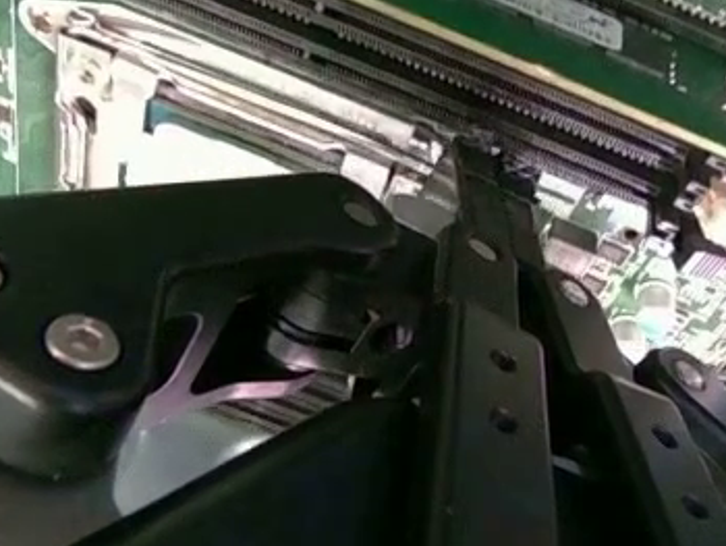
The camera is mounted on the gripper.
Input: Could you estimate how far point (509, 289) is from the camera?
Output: Point (509, 289) appears at a camera distance of 0.114 meters.
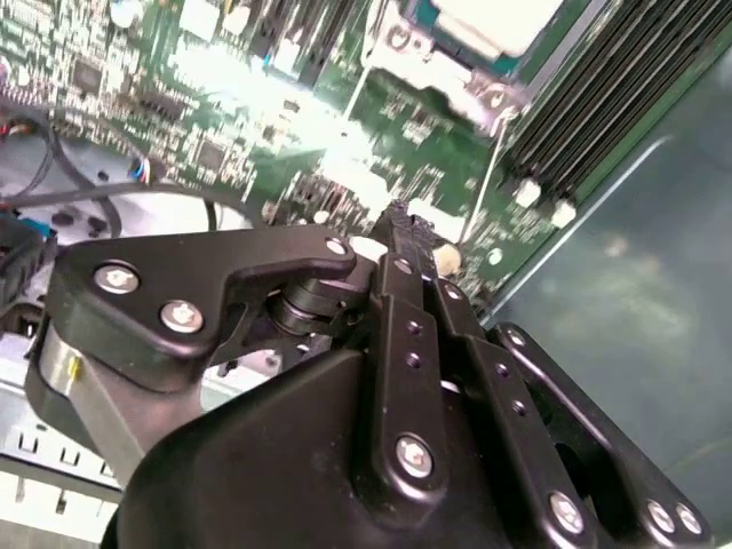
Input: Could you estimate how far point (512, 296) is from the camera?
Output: Point (512, 296) appears at a camera distance of 0.238 meters.
